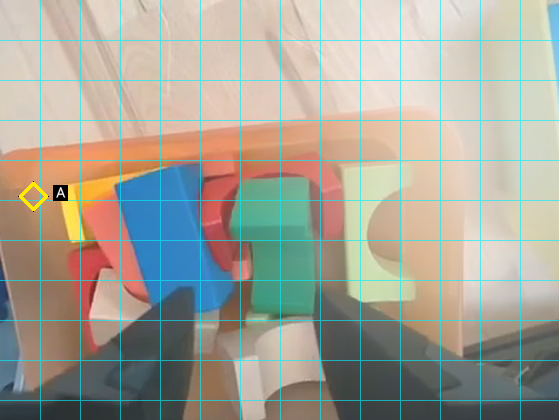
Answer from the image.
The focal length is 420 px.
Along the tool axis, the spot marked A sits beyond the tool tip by 9 centimeters.
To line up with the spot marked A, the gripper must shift left.
